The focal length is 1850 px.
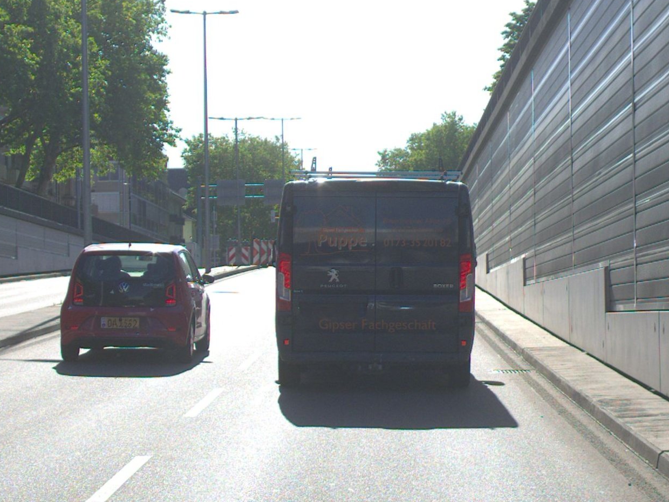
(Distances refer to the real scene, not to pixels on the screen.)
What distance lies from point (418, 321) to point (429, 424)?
2.43 metres

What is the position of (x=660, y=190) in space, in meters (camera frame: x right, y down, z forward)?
(3.08, -0.57, 17.43)

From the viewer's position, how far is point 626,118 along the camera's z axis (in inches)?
785

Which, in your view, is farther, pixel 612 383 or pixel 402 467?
pixel 612 383

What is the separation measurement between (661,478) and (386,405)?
5674 millimetres

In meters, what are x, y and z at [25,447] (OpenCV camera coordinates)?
(-2.29, 1.44, 13.76)

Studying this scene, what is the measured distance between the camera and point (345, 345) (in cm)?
1816

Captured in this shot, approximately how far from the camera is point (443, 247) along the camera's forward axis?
714 inches

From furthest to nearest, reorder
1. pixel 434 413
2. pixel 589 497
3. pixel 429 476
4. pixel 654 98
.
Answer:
1. pixel 654 98
2. pixel 434 413
3. pixel 429 476
4. pixel 589 497

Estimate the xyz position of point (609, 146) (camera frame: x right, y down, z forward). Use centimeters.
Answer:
(325, -123, 2179)

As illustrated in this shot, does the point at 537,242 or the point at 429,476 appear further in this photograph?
the point at 537,242

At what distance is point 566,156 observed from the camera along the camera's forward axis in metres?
27.3

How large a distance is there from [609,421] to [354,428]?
7.47 ft

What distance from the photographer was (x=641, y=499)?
1112cm

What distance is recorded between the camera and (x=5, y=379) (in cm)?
1997

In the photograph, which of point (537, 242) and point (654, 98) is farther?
point (537, 242)

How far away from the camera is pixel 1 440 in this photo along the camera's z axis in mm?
14268

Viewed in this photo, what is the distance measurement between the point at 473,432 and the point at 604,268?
8.00 m

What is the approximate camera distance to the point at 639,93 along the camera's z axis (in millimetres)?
19077

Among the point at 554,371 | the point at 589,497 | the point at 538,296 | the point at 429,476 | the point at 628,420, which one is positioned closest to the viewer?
the point at 589,497

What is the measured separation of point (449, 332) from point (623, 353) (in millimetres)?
3010

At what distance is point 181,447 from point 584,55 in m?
12.1

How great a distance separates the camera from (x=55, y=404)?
17344 millimetres
